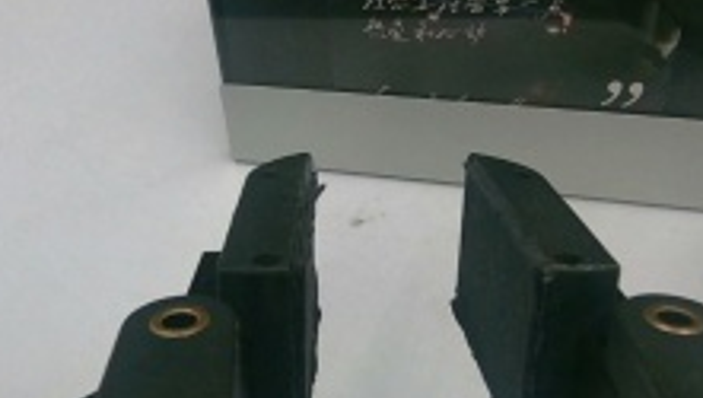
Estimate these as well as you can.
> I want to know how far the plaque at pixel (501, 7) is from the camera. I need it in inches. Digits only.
7.3
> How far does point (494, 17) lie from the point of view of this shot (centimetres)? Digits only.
18.8
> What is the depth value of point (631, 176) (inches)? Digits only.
8.1
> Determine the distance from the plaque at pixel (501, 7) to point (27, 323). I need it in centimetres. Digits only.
16.6
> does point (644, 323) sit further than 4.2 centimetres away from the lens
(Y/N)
Y
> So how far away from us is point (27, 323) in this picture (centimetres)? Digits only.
20.8
